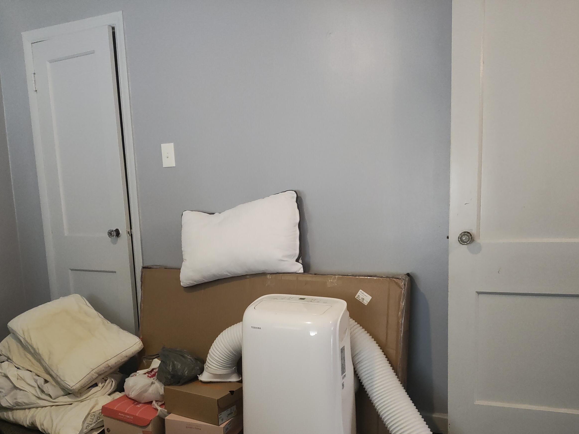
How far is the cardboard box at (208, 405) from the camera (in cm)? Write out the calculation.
Edges: (164, 399), (243, 402)
Actual span ≈ 36.6 cm
Span in the image = sqrt((243 - 164)^2 + (402 - 399)^2) = 79 px
Focal length ≈ 540 px
Distance from the camera = focal length * actual span / span in the image = 540 * 36.6 / 79 = 250.2 cm
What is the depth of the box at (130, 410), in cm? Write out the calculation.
Edges: (109, 402), (164, 417)
Actual span ≈ 28.0 cm
Span in the image = sqrt((164 - 109)^2 + (417 - 402)^2) = 57 px
Distance from the camera = focal length * actual span / span in the image = 540 * 28.0 / 57 = 265.3 cm
